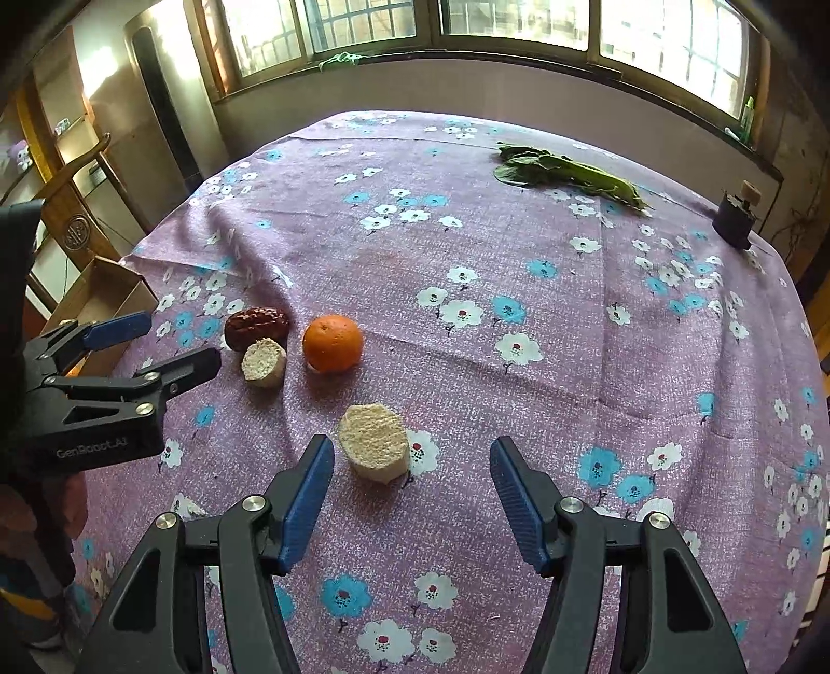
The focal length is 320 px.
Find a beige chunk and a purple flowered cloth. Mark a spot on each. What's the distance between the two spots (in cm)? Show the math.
Beige chunk: pixel (370, 431), depth ≈ 13.8 cm
Purple flowered cloth: pixel (644, 359), depth ≈ 16.7 cm
Offset across the image ≈ 17.3 cm
Depth offset = 16.7 − 13.8 = 2.9 cm
Straight-line distance = √(offset across the image² + depth offset²) = √(17.3² + 2.9²) = 17.5 cm
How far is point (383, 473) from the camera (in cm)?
13.5
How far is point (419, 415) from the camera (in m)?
0.165
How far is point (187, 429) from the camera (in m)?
0.170
